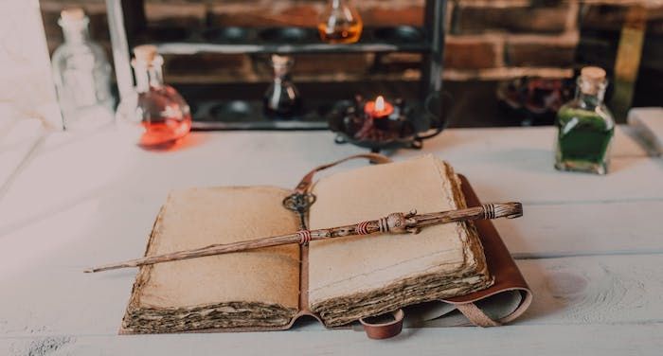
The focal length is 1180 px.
the bottle with green liquid @ (585, 127) depth value	3.8 ft
range to the open book @ (318, 263)	3.2 ft
depth at the point at (319, 131)	4.3 ft
measured depth of the flask with red liquid @ (154, 103)	4.0 ft
the clear glass bottle @ (81, 75) depth value	4.4 ft
the wooden wand @ (331, 233) depth value	3.2 ft
depth to the point at (47, 162)	4.0 ft
Euclidean the open book @ (318, 263)–the bottle with green liquid @ (585, 127)	1.1 ft
